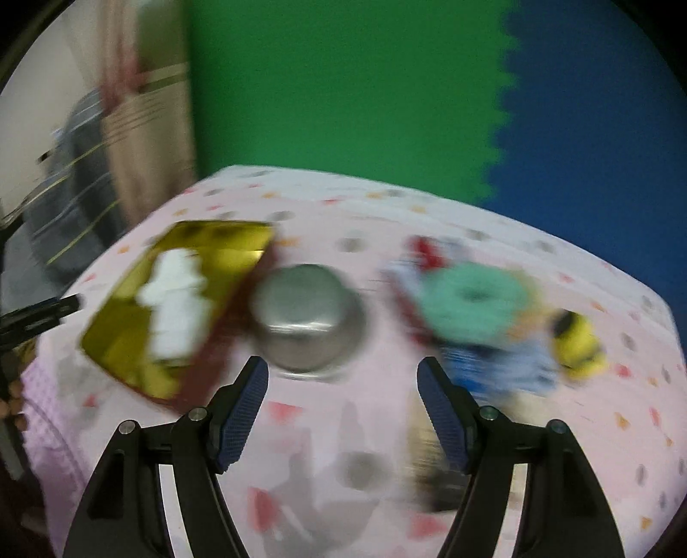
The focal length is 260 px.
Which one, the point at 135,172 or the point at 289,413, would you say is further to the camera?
the point at 135,172

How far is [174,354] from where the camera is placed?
0.668ft

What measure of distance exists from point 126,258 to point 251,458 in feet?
1.363

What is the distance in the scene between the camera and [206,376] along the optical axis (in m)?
0.196

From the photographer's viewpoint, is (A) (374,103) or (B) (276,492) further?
(A) (374,103)

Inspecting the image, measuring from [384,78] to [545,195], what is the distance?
1.208 ft

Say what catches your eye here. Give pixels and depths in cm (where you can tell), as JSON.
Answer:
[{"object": "upturned steel bowl", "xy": [307, 318], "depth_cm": 22.0}, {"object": "small yellow plush toy", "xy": [578, 344]}, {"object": "mint-green scrunchie", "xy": [472, 301], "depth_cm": 19.2}]

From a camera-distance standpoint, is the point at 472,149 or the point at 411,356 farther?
the point at 472,149

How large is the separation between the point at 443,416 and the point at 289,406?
155 millimetres

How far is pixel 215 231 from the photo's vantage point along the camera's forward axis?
0.335 metres

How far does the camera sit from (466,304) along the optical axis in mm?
192

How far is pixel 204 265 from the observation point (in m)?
0.332

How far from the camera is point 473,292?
7.73 inches

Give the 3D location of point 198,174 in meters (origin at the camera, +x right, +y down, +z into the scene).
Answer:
(-0.487, -0.393, 0.740)

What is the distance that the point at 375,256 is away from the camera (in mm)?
336

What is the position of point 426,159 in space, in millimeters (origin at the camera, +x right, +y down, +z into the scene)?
(160, -247, 439)

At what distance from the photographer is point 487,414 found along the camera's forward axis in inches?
2.79

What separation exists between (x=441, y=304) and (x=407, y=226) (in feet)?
0.720
